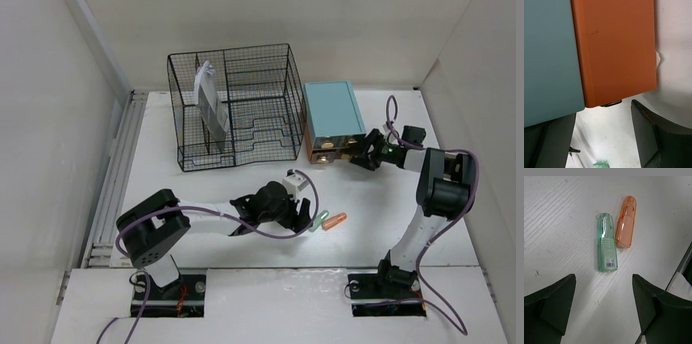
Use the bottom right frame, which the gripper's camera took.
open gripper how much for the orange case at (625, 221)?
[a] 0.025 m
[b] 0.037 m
a
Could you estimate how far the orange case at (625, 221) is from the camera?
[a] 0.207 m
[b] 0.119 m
a
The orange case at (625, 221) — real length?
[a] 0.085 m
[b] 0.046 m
a
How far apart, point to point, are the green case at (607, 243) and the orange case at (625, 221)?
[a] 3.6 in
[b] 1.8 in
b
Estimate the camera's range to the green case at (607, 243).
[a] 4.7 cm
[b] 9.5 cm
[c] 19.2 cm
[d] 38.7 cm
c
